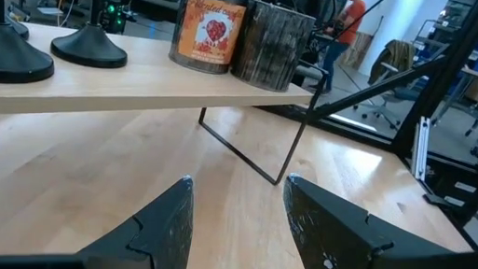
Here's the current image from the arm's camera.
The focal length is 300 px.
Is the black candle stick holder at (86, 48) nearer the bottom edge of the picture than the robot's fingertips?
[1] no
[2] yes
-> [1] no
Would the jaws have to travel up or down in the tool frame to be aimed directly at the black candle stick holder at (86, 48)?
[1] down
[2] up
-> [2] up
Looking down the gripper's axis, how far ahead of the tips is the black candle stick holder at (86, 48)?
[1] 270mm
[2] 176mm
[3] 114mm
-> [2] 176mm
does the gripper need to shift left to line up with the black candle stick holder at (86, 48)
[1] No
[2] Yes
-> [2] Yes
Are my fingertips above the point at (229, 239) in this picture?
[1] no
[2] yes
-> [2] yes
